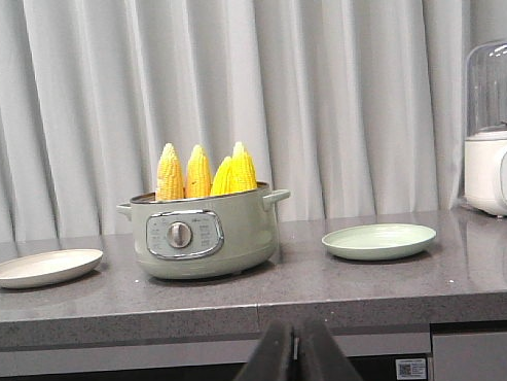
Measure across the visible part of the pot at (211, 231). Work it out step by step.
True size ≈ 23.0 cm
Opposite edges: (134, 239), (276, 225)
Size in the image = √((276 − 134)² + (239 − 225)²) = 143 px
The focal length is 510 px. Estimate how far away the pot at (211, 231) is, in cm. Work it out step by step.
Distance from the camera = focal length × true size ÷ size in the image = 510 × 23.0 ÷ 143 = 82.0 cm
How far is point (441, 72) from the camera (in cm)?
121.5
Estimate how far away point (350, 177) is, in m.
1.277
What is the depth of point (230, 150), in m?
1.297
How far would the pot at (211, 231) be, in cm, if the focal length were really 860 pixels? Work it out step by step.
Distance from the camera = focal length × true size ÷ size in the image = 860 × 23.0 ÷ 143 = 138.3 cm
